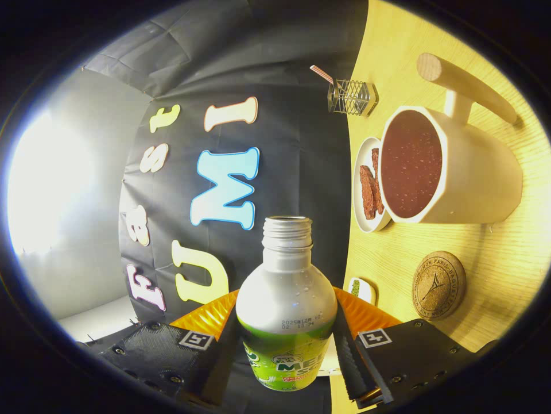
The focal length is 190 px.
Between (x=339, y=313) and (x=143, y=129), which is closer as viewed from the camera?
(x=339, y=313)

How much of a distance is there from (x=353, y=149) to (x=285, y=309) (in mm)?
549

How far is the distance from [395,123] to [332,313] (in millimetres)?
138

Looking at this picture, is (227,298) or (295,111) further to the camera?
(295,111)

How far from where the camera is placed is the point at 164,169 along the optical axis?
79.9cm

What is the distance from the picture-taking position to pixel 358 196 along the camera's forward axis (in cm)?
39.8

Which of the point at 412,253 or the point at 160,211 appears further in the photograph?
the point at 160,211

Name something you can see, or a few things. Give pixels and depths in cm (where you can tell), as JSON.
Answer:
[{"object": "cork coaster", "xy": [438, 285], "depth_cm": 11.9}, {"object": "cup", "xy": [445, 169]}, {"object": "small dish", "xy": [368, 187], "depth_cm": 34.2}, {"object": "bottle", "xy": [286, 305], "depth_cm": 8.3}]

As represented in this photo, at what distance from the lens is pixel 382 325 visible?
0.226ft

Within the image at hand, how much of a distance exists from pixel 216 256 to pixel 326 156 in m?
0.580

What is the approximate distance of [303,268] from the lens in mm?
97

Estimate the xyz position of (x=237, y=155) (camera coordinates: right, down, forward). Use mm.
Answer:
(-148, -230, 702)

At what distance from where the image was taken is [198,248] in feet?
2.266

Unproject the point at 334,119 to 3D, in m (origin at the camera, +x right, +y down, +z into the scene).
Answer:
(0.223, -0.393, 0.632)

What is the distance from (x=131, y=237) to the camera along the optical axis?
2.693 feet

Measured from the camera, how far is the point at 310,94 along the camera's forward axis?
0.671 metres

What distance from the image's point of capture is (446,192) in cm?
4.8

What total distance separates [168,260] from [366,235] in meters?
0.807
